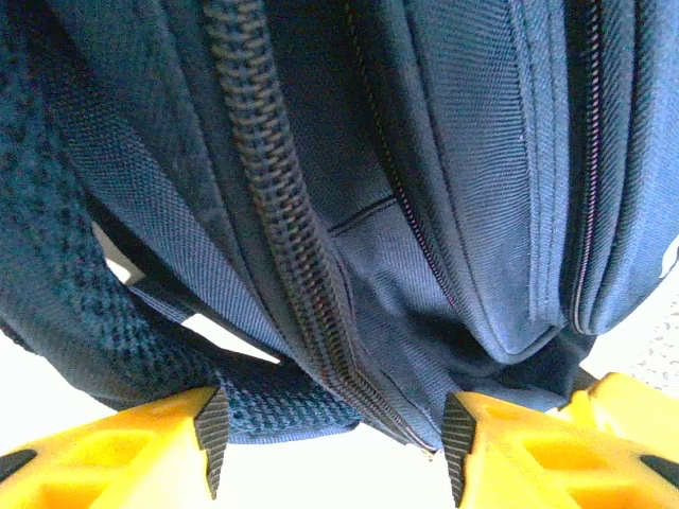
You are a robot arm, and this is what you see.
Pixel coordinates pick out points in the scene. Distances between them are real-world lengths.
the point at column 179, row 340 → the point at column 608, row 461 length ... 8 centimeters
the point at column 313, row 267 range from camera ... 8 centimeters
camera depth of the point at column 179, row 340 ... 9 centimeters
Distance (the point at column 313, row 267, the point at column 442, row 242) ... 4 centimeters
